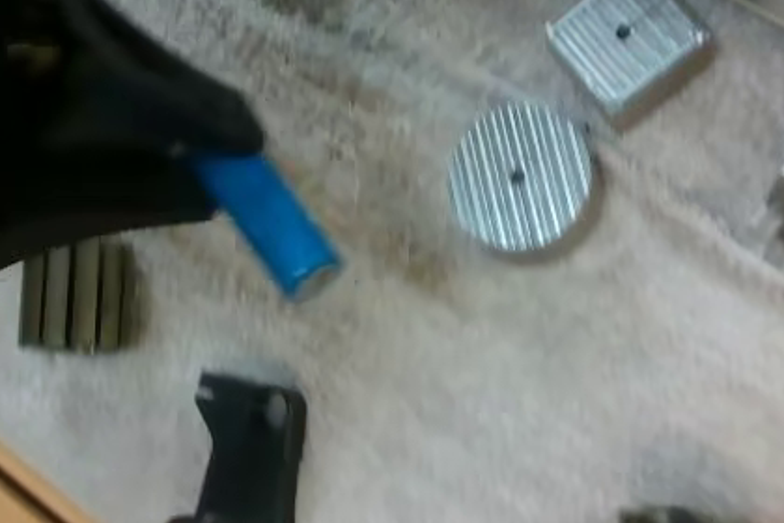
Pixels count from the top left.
Query: Using the round disc at [523, 174] as the anchor, which vertical direction in the image is the square metal block at [630, 43]? Choose up or down.
A. down
B. up
Result: B. up
Query: As the camera sees it, how much left or right, up or down, and forward or back does the round disc at [523, 174] need to travel to get to the blue cylinder at [249, 189]?
A. left 8 cm, down 1 cm and back 8 cm
B. right 8 cm, down 1 cm and back 8 cm
Result: A. left 8 cm, down 1 cm and back 8 cm
Query: Would the gripper, opening to 10 cm, be too small for the round disc at [523, 174]?
A. Yes
B. No
Result: B. No
Query: Compared with the square metal block at [630, 43], is the blue cylinder at [249, 189] further right or left in the photo?
A. left
B. right
Result: A. left
